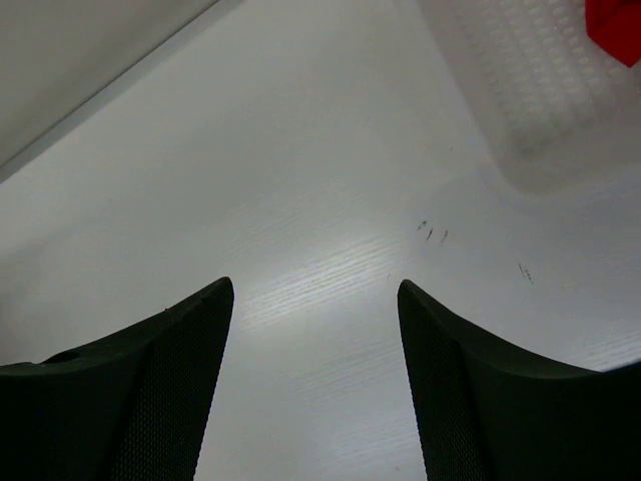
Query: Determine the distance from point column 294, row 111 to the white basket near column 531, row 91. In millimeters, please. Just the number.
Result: 217
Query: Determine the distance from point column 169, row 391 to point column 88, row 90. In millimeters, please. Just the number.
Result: 503
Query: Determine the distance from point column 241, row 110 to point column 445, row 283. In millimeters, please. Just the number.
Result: 271
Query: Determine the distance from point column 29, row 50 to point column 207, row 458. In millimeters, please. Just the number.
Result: 478
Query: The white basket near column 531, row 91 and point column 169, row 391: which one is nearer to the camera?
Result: point column 169, row 391
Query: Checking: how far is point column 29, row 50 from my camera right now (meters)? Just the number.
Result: 0.389
